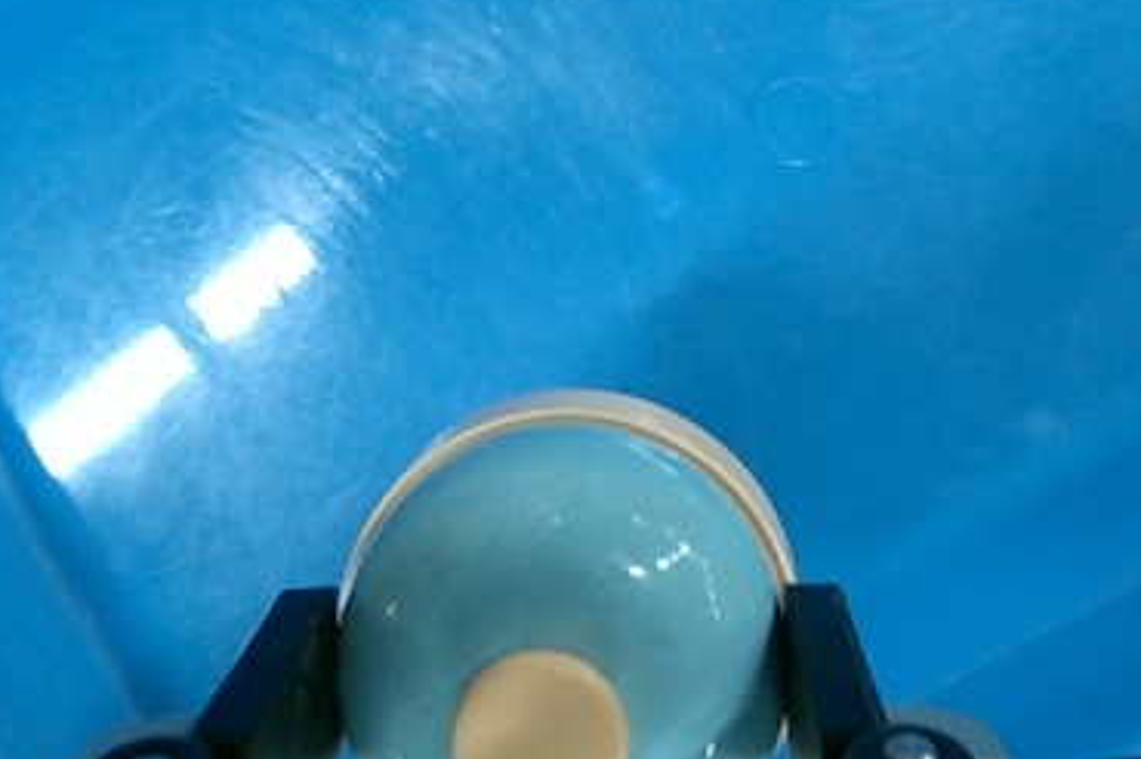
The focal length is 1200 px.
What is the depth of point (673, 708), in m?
0.136
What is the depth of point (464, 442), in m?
0.156
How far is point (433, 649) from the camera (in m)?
0.138
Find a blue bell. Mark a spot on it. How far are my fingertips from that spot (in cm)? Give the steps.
Where the fingertips would meet: pixel (557, 640), depth ≈ 16.4 cm
Blue bell: pixel (559, 646), depth ≈ 13.4 cm
Ahead = object depth − fingertip depth = 13.4 − 16.4 = -3.0 cm
Right of the fingertips ≈ 0.2 cm
Down from the fingertips ≈ -1.0 cm
Distance = √(ahead² + right² + down²) = √((-3.0)² + 0.2² + (-1.0)²) = 3.2 cm
